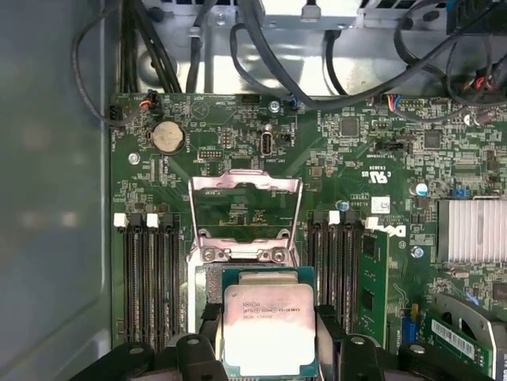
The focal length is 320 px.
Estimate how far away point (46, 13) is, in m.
0.146
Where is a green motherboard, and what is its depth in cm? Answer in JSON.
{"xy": [372, 166], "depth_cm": 21.6}
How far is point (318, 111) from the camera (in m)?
0.215
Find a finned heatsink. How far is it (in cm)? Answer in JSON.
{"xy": [472, 225], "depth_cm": 20.9}
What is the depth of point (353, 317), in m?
0.213
